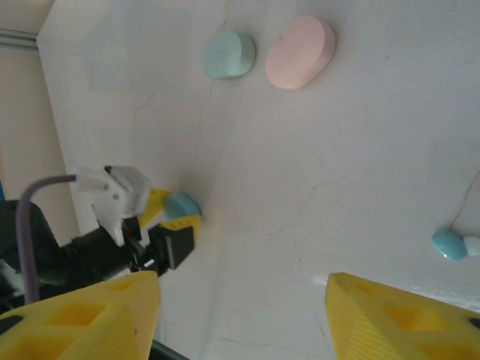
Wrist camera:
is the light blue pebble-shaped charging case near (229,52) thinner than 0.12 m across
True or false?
true

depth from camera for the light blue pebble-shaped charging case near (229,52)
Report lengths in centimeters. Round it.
27 cm

